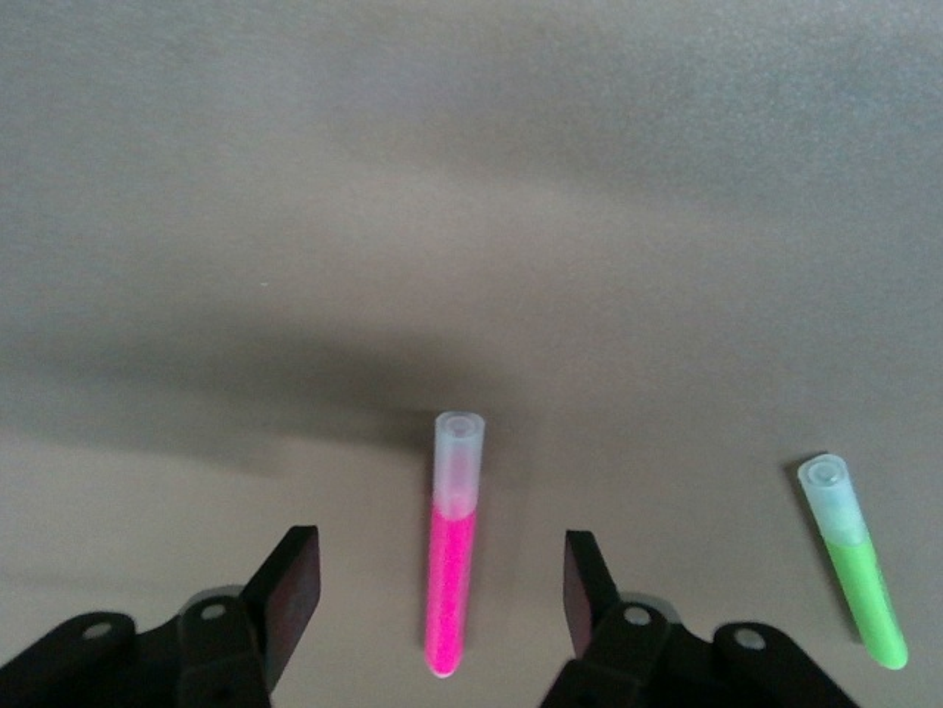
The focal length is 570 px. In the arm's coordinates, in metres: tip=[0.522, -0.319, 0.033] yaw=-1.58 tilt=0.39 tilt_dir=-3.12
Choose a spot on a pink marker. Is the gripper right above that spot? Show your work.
Pink marker: at (460, 431)
Going straight down, the gripper lands at: (442, 505)
Offset right in the image ~ 0.007 m
Offset up in the image ~ 0.027 m
Image right, in the arm's axes = (cos(yaw), sin(yaw)) = (cos(-1.58), sin(-1.58)) = (-0.009, -1.000)
Image up, in the arm's axes = (-sin(yaw), cos(yaw)) = (1.000, -0.009)
Move = offset right * image right + offset up * image up = 0.007 * (-0.009, -1.000) + 0.027 * (1.000, -0.009) = (0.027, -0.007) m
New position = tip + move = (0.522, -0.319) + (0.027, -0.007) = (0.549, -0.326) m
Length of the move = sqrt(0.027**2 + (-0.007)**2) = 0.028 m
Lined up (within 0.02 m)? 0.028 >= 0.02, so no
